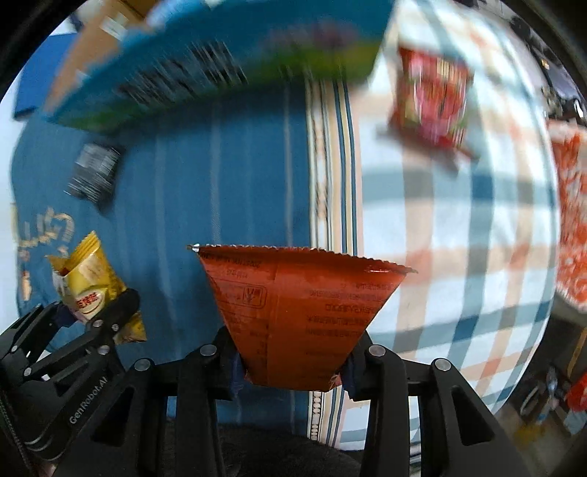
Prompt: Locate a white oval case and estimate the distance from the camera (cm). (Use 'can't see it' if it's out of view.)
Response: can't see it

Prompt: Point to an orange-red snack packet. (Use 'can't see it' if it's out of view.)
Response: (297,308)

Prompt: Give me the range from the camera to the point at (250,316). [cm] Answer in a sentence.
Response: The point at (250,316) sits about 6.9cm away.

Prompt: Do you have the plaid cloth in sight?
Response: Yes

